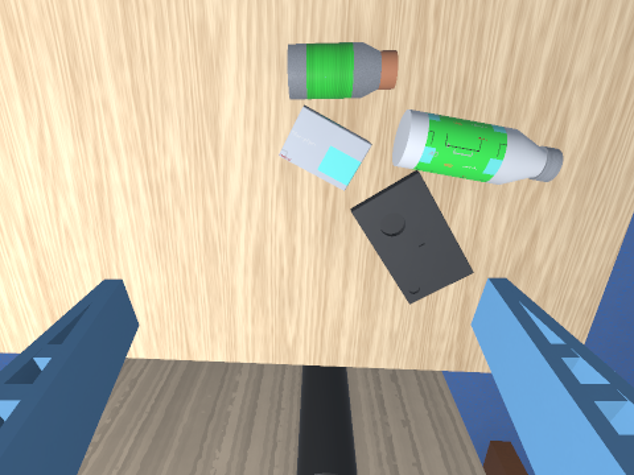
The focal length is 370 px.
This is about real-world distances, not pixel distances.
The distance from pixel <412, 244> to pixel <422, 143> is 0.115m.
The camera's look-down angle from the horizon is 68 degrees.
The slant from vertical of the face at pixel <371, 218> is 90 degrees.
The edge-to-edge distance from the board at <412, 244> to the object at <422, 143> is 0.007m.
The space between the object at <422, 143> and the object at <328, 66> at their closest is 0.022m.
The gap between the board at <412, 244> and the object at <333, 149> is 0.026m.
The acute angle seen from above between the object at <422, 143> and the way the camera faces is 80 degrees.
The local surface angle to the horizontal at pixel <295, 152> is 0 degrees.
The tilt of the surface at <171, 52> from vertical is 90 degrees.
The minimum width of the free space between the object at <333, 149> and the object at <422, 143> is 0.024m.
